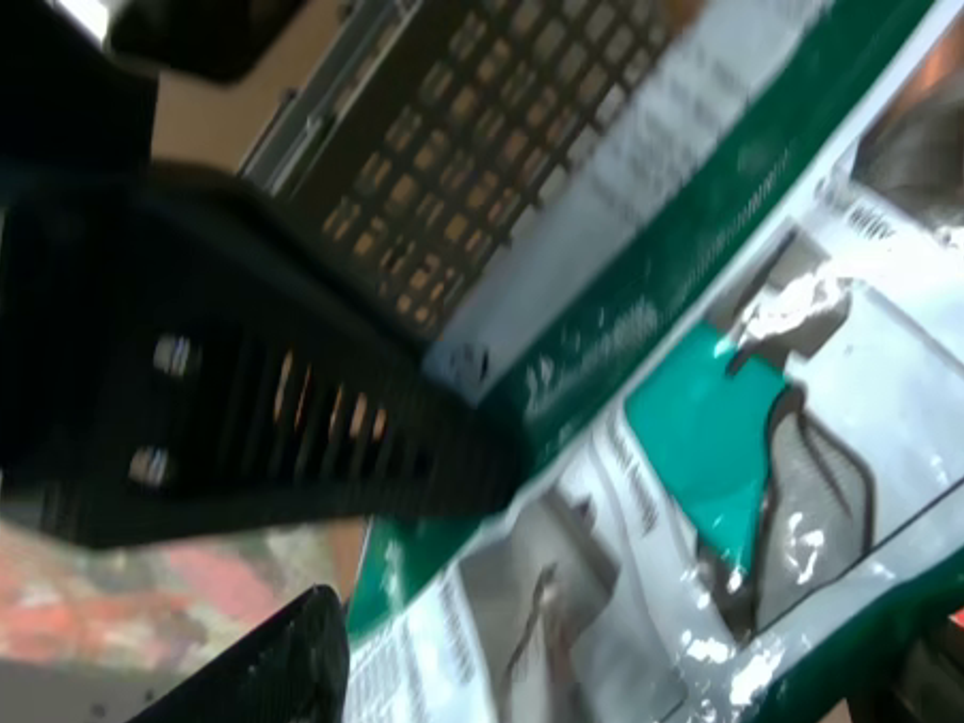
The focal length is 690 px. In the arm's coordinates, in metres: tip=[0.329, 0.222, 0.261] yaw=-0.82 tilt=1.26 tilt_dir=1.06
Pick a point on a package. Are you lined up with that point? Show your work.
Package: pixel (952, 372)
Going straight down, the gripper lands at: (572, 634)
Error right in the picture ≈ 0.058 m
Error up in the picture ≈ 0.008 m
Picture right, in the arm's axes = (cos(yaw), sin(yaw)) = (cos(-0.82), sin(-0.82)) = (0.682, -0.731)
Picture up, in the arm's axes = (-sin(yaw), cos(yaw)) = (0.731, 0.682)
Move = error right × picture right + error up × picture up = 0.058 × (0.682, -0.731) + 0.008 × (0.731, 0.682) = (0.045, -0.037) m
New position = tip + move = (0.329, 0.222) + (0.045, -0.037) = (0.374, 0.185) m
Length of the move = √(0.045² + (-0.037)²) = 0.058 m
Lined up (within 0.02 m)? 0.058 ≥ 0.02, so no
